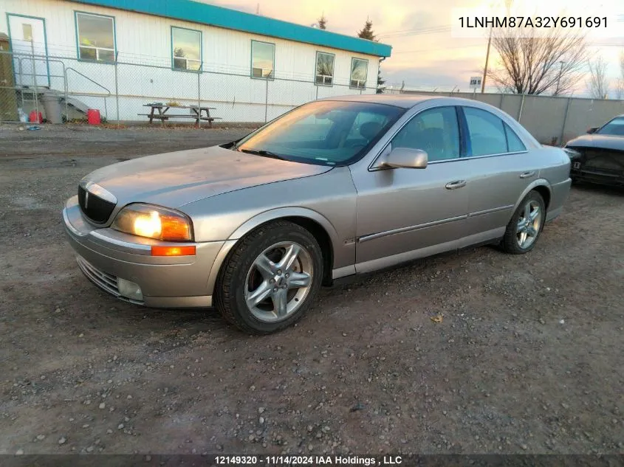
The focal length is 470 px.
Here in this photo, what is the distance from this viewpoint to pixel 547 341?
320 centimetres

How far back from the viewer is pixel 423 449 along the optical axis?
2.17 m

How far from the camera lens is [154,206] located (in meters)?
2.71

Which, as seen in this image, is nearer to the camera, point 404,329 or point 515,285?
point 404,329

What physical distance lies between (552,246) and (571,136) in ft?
58.3

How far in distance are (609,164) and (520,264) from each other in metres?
5.19

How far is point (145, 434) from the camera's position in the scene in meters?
2.16

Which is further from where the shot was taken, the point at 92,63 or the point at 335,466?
the point at 92,63

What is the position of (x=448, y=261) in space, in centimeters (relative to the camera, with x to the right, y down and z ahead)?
(137, 28, 467)

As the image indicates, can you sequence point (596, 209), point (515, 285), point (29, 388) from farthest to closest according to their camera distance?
point (596, 209)
point (515, 285)
point (29, 388)

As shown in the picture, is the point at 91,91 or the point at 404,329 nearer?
the point at 404,329

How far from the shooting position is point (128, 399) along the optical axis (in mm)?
2395

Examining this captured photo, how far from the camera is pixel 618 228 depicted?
20.5ft

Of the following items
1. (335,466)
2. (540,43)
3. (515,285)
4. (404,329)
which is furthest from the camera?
(540,43)

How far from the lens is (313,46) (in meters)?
22.0

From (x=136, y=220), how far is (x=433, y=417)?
6.44 feet

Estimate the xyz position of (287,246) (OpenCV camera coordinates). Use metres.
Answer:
(-0.16, 0.08, 3.02)

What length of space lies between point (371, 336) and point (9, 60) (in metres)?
15.8

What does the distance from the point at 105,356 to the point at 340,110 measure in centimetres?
265

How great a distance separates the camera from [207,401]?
2.42 meters

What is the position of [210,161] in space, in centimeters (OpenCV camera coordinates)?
(-77, -55, 354)

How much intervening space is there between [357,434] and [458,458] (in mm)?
472

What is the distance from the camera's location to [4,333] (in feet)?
9.52
